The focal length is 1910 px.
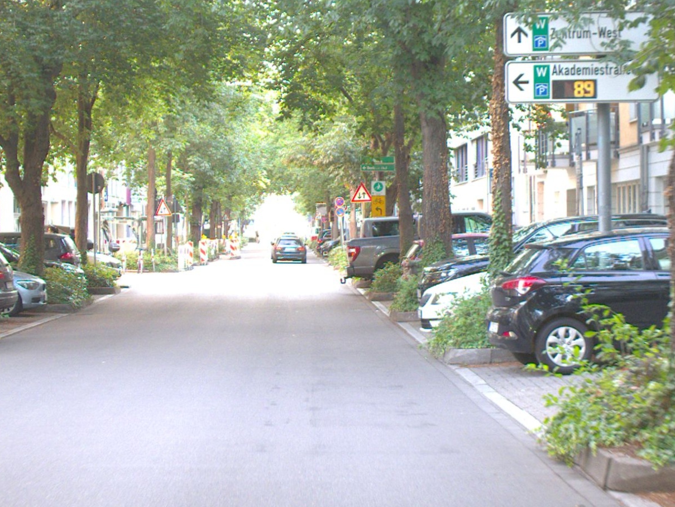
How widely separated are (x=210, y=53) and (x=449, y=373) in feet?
70.0

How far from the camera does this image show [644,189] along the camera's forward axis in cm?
4953

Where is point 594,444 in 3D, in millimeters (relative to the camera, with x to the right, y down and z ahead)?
(1650, 1215, 12315)

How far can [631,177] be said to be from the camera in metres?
51.2

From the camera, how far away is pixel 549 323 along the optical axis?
20.3m

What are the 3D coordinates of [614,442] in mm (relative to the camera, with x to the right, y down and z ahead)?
(1731, 1174, 11965)

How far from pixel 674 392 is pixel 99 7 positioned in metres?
27.0

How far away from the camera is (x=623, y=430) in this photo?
39.4ft

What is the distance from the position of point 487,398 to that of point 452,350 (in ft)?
20.6

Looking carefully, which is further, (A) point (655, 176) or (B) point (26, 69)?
(A) point (655, 176)

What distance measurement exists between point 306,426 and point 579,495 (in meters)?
4.37

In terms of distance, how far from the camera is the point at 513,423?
15.7 meters

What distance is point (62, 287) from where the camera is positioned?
41364 mm

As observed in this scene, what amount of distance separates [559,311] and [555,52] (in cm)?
370

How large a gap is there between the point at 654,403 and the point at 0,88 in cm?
3039

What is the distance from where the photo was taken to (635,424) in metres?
11.9

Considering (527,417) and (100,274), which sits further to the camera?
(100,274)

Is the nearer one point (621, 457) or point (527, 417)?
point (621, 457)

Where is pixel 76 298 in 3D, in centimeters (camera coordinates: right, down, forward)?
(-559, 96, 4088)

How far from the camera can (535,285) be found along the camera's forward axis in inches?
809

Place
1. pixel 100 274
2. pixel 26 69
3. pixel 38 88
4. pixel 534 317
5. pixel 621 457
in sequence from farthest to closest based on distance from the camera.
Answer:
pixel 100 274 > pixel 38 88 > pixel 26 69 > pixel 534 317 > pixel 621 457

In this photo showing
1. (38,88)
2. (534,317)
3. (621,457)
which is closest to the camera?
(621,457)

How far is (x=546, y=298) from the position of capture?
20.5 m
